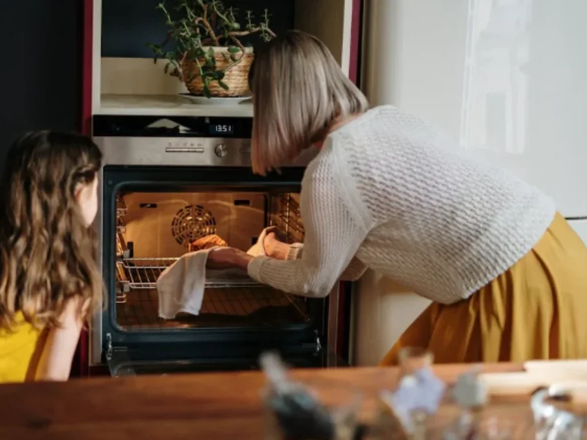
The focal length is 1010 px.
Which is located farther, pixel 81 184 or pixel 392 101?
pixel 392 101

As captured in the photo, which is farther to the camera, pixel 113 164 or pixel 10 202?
pixel 113 164

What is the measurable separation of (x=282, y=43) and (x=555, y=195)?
2.87 ft

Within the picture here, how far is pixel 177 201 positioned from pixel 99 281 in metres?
0.69

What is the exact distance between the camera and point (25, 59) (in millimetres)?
2965

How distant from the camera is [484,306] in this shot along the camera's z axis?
2.05 metres

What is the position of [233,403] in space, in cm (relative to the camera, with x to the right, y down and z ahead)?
(-8, 24, 132)

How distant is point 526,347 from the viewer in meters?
2.06

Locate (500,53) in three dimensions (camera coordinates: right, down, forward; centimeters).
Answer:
(49, -40, 242)

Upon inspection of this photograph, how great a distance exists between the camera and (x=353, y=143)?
1957mm

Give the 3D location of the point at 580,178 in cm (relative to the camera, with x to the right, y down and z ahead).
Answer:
(72, -10, 255)

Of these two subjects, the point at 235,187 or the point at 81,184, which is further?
the point at 235,187

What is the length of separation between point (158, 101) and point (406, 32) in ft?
2.26

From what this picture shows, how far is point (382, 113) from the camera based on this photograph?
6.73 ft

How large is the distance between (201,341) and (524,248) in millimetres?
910

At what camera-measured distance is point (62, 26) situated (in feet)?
9.76

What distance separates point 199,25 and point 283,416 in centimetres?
193

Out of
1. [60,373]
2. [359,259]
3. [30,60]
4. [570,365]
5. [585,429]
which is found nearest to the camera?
[585,429]

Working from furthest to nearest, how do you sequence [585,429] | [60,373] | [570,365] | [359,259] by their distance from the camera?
1. [359,259]
2. [60,373]
3. [570,365]
4. [585,429]

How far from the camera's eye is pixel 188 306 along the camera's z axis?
7.97 ft

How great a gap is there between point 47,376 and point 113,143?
2.38 ft

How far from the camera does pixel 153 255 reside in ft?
8.72

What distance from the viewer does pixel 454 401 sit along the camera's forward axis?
3.33ft
